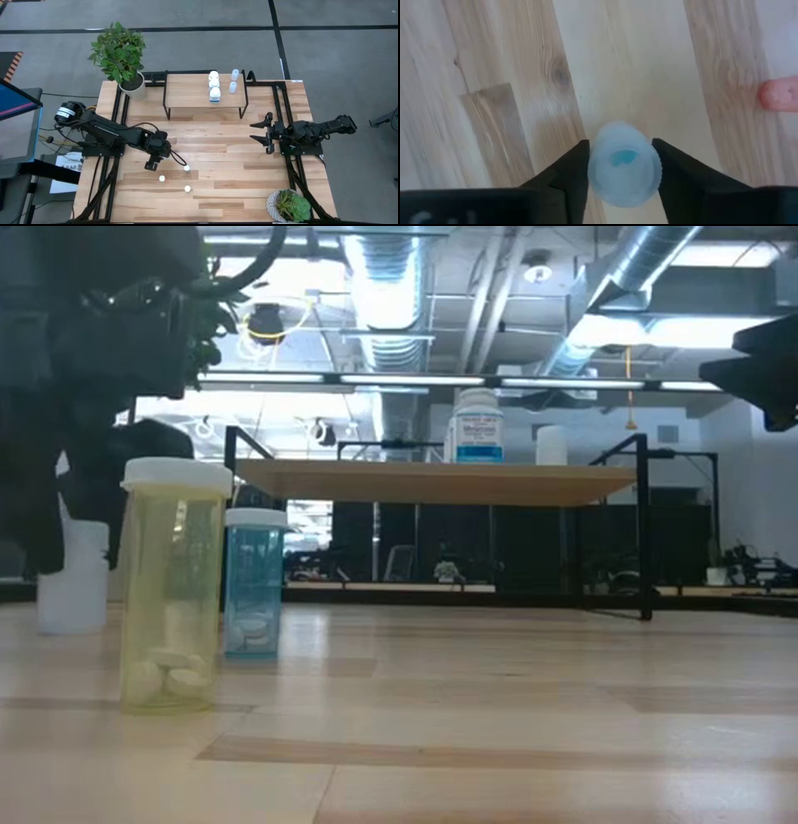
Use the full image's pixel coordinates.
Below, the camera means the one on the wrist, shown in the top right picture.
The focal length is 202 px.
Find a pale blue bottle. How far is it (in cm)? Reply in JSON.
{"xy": [624, 163], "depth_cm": 8.5}
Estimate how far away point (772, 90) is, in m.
0.136
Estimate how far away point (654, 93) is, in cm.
14.2
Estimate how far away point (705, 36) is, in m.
0.139
